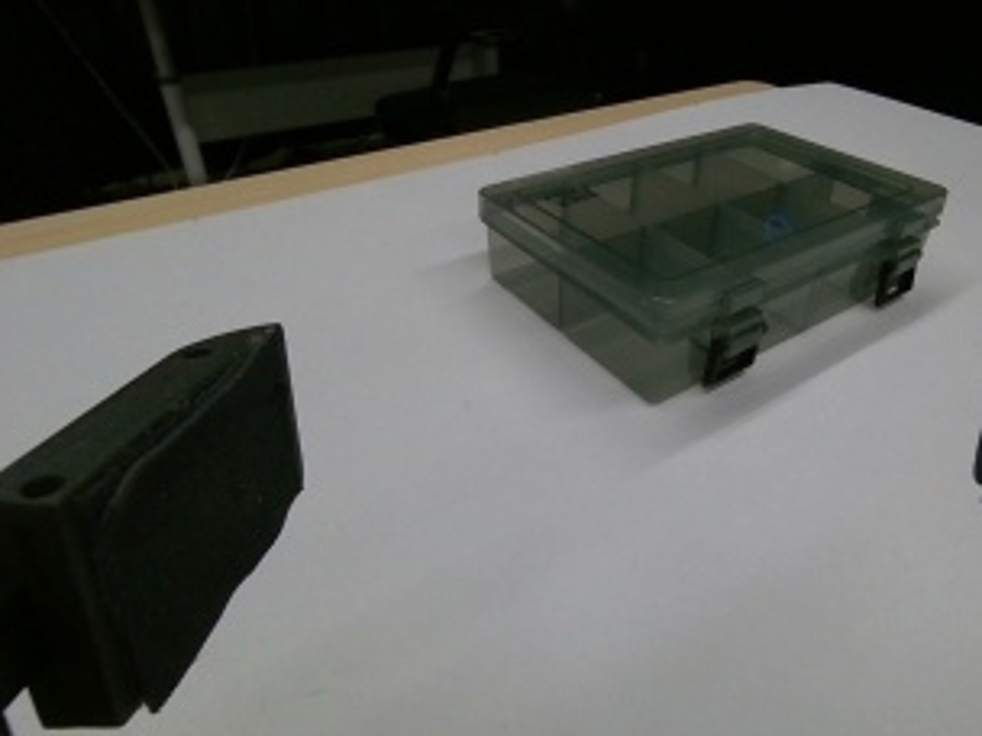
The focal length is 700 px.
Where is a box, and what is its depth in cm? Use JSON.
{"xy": [683, 276], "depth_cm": 26.9}
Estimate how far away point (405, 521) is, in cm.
23.0
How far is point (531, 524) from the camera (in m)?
0.232
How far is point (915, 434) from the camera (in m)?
0.277
